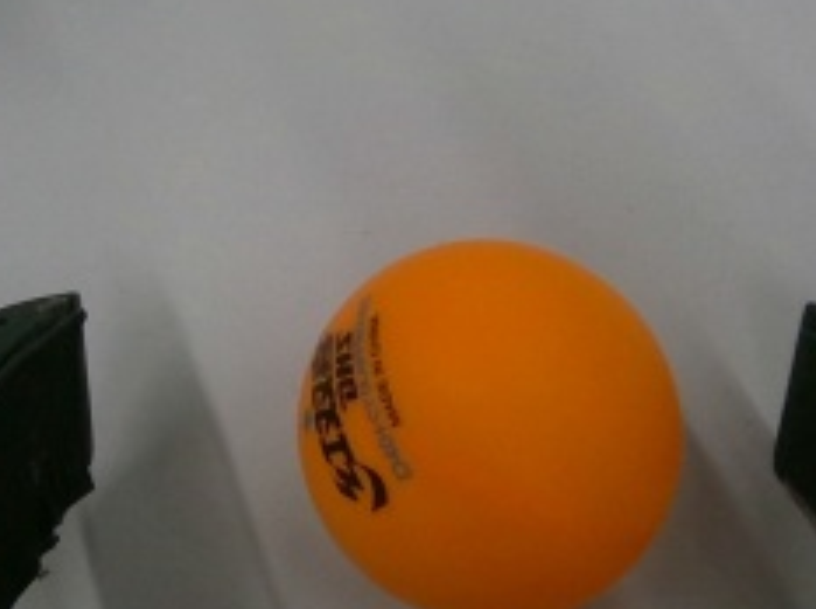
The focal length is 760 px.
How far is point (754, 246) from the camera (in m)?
0.113
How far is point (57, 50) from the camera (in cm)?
13.7
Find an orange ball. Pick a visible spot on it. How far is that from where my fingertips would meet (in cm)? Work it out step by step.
Where the fingertips would meet: at (416, 313), depth ≈ 11.2 cm
Orange ball: at (495, 418), depth ≈ 6.6 cm
Ahead = object depth − fingertip depth = 6.6 − 11.2 = -4.6 cm
Right of the fingertips ≈ 0.3 cm
Down from the fingertips ≈ 0.6 cm
Total distance = √(ahead² + right² + down²) = √((-4.6)² + 0.3² + 0.6²) = 4.6 cm
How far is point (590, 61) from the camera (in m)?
0.130
